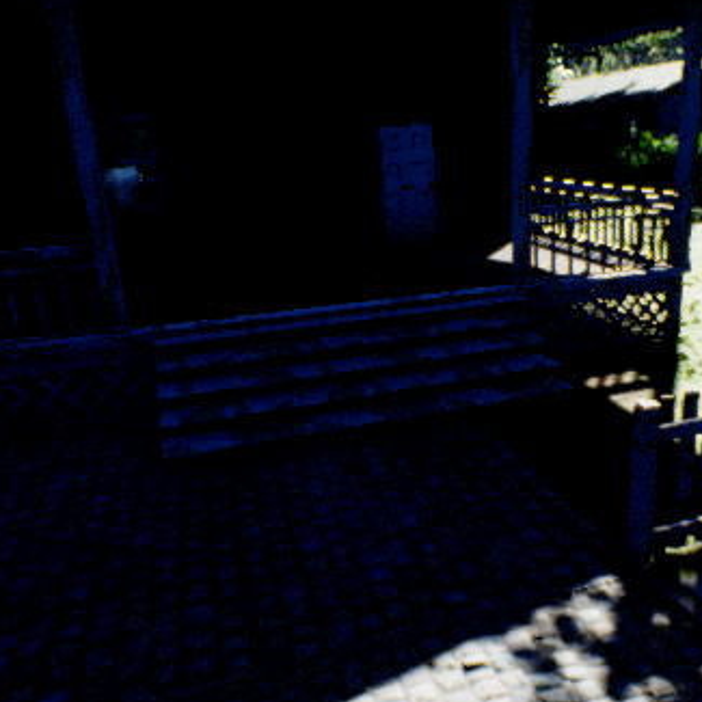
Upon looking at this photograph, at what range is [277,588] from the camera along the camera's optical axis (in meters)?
5.05

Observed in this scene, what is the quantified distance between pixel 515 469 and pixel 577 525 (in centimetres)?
107

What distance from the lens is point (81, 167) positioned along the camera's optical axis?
7559mm

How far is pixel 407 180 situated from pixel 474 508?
29.0ft

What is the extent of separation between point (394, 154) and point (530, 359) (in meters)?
6.38

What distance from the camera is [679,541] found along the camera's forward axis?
15.8 ft

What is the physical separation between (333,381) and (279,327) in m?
1.13

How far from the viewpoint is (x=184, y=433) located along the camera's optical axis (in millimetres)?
7948

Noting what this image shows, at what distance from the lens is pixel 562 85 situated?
188 feet

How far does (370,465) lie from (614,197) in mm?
25656

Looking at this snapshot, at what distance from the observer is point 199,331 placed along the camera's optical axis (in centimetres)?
816

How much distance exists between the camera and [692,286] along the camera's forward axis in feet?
41.6

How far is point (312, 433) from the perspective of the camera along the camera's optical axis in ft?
23.7

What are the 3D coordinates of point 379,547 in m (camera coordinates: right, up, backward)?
(0.24, -1.54, -5.40)

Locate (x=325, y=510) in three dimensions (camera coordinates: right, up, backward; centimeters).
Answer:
(-19, -138, -602)

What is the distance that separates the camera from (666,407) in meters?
4.47

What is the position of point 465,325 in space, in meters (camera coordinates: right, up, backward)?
(1.45, 0.31, -8.44)
